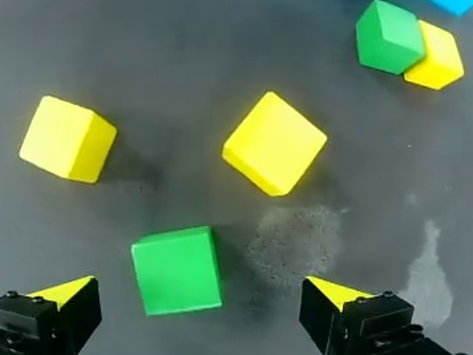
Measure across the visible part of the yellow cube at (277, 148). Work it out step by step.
Physical size ≈ 2.9 cm
Endpoints: (243, 121), (305, 170)
Size in the image = √((305 − 243)² + (170 − 121)²) = 79 px
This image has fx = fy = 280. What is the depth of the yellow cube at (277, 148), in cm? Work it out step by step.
Distance = focal length × physical size ÷ size in the image = 280 × 2.9 ÷ 79 = 10.3 cm
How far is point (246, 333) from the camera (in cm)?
12.2
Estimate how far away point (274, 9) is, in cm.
13.5
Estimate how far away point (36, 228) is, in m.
0.131
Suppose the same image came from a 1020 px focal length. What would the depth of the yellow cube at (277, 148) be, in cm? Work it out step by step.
Distance = focal length × physical size ÷ size in the image = 1020 × 2.9 ÷ 79 = 37.4 cm
